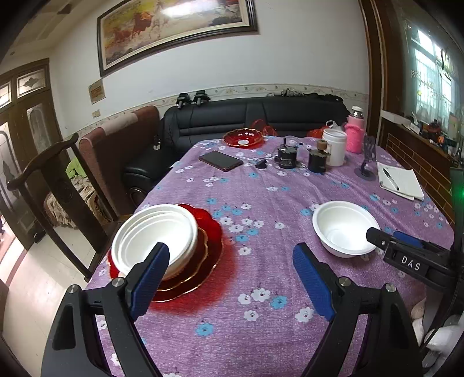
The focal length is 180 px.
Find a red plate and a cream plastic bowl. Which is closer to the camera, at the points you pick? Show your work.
Red plate: at (245, 138), depth ≈ 74.3 cm
Cream plastic bowl: at (340, 224), depth ≈ 30.5 cm
Depths: 30.5 < 74.3
Closer to the camera: cream plastic bowl
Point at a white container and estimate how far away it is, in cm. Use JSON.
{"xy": [335, 138], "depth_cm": 45.6}
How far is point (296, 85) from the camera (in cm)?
143.1
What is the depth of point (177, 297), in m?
0.227
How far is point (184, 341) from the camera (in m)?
0.170
